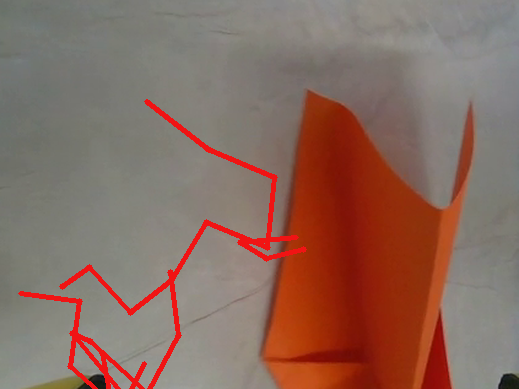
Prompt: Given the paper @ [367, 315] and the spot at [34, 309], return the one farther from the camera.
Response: paper @ [367, 315]

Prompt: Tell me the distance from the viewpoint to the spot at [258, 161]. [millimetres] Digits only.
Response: 161

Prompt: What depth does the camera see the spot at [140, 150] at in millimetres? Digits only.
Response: 135

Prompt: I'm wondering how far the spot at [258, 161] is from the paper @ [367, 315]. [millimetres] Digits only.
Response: 74

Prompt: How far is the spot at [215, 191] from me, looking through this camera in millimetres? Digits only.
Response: 150

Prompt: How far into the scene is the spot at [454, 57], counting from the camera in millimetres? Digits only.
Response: 237

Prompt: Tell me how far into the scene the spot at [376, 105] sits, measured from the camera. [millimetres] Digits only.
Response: 199

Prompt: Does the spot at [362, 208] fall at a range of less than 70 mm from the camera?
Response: no

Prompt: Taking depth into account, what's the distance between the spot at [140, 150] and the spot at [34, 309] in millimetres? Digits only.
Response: 48

